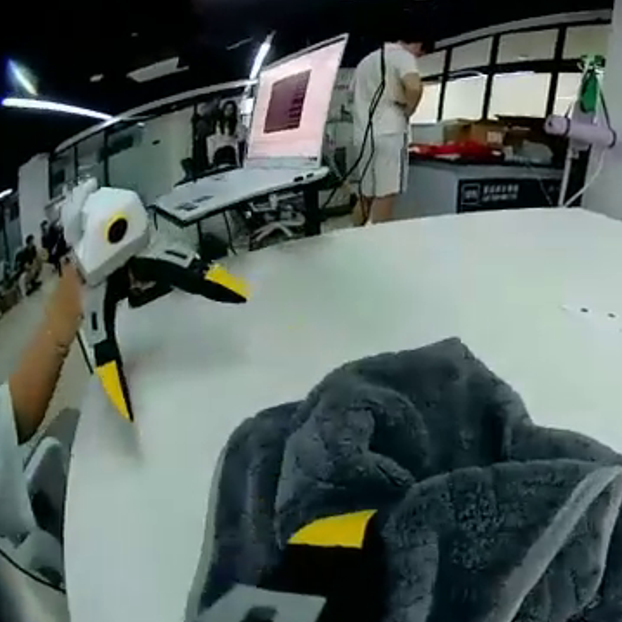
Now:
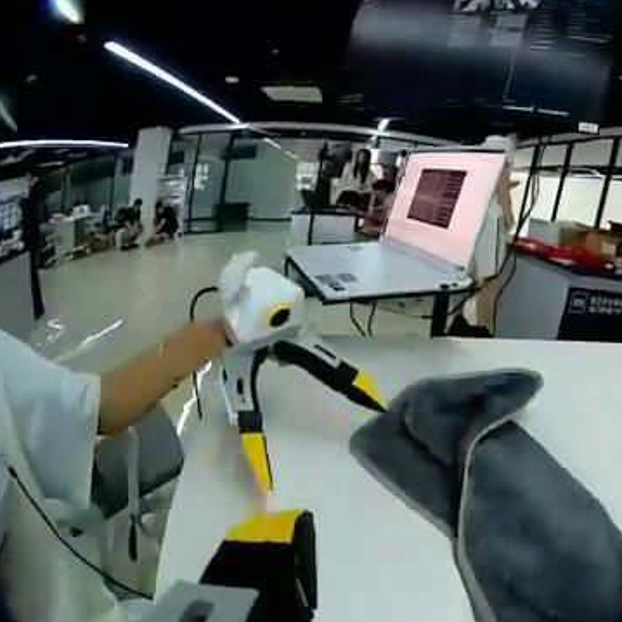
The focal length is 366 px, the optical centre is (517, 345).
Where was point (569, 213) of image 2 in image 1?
[453, 115]
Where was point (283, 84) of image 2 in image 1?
[146, 64]
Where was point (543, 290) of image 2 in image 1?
[433, 189]
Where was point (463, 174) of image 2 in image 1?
[308, 73]
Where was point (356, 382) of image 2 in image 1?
[208, 275]
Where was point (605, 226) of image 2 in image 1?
[491, 119]
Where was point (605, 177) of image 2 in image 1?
[487, 76]
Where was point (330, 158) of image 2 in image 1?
[200, 119]
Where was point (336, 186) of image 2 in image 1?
[211, 144]
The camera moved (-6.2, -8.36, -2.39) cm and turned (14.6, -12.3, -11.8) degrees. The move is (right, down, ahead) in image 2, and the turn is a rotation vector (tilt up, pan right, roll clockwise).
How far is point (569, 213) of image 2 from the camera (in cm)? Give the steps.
Same point in image 1: (453, 115)
Lens distortion: too large to triangulate
Depth ≈ 483.3 cm
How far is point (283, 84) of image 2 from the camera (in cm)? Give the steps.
Same point in image 1: (146, 64)
Lens distortion: too large to triangulate
Depth ≈ 316.8 cm
